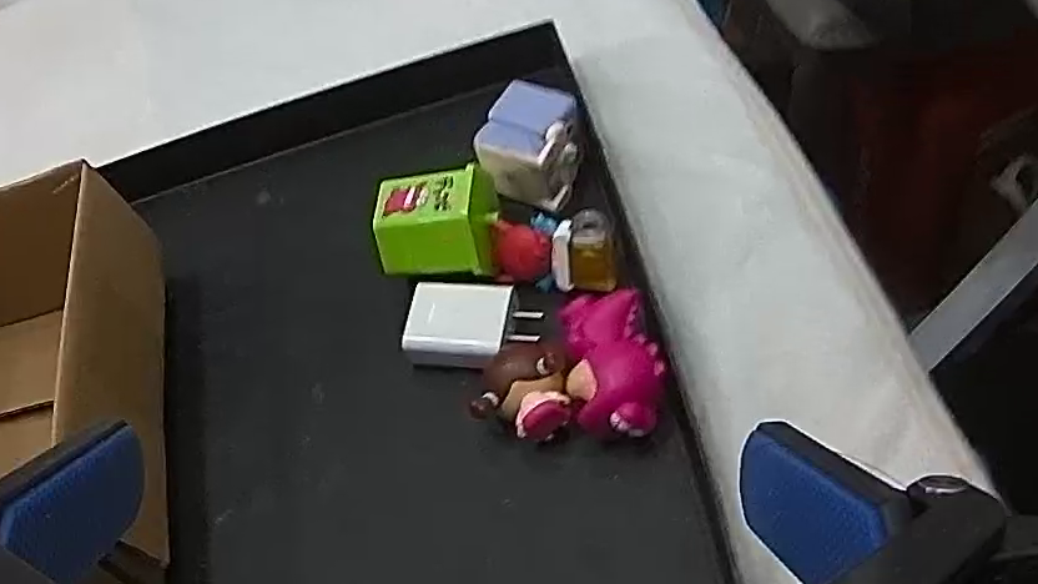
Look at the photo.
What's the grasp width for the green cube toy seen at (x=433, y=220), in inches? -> Maybe 2.2 inches.
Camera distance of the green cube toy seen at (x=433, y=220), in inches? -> The green cube toy seen at (x=433, y=220) sits about 16.0 inches away.
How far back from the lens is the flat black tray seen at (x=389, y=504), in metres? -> I'd estimate 0.374 metres.
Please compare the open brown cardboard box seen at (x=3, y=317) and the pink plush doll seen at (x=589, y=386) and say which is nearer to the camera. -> That would be the pink plush doll.
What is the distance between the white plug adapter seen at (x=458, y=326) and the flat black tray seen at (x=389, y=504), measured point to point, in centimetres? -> My estimate is 8.2 centimetres.
